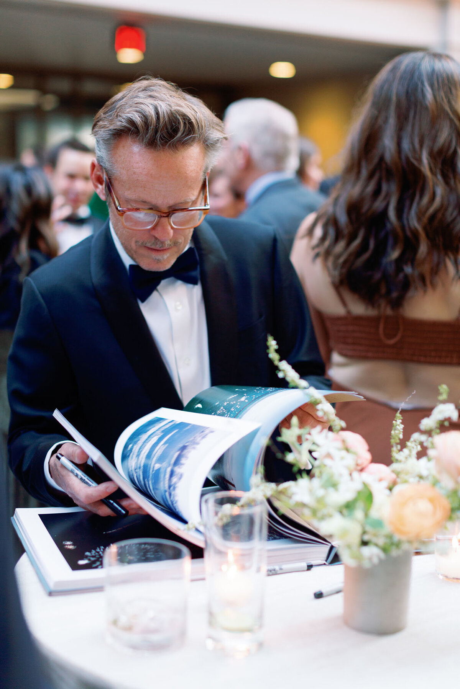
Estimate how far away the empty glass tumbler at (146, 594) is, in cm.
88.6
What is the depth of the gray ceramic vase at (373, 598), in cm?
92.3
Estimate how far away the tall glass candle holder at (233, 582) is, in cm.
88.3
